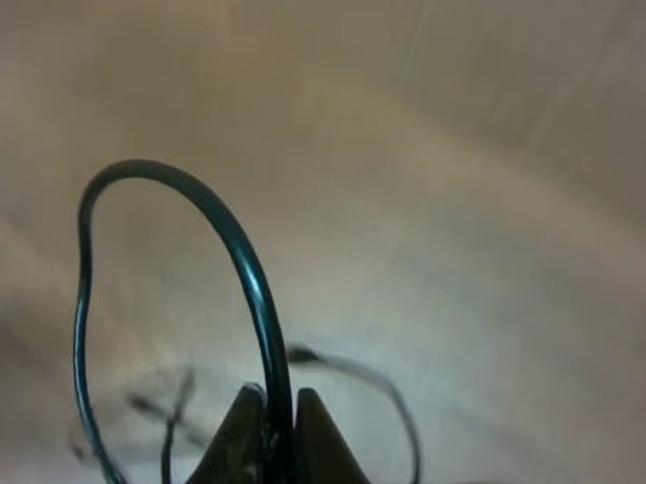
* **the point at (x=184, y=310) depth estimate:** 41 centimeters
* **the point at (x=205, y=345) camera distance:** 40 centimeters
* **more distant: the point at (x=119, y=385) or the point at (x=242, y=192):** the point at (x=242, y=192)
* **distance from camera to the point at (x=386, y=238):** 44 centimeters
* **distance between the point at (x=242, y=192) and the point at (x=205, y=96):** 12 centimeters
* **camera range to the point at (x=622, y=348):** 42 centimeters
